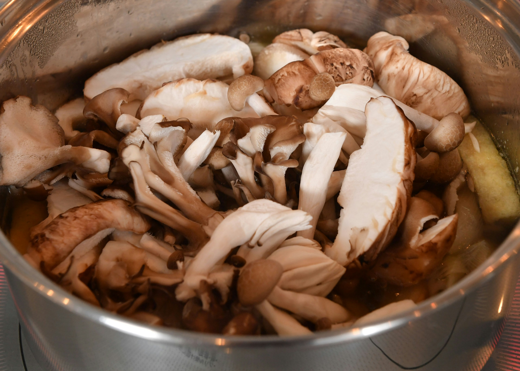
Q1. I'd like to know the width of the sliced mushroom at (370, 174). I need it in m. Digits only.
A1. 0.02

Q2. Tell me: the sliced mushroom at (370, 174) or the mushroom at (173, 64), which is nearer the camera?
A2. sliced mushroom

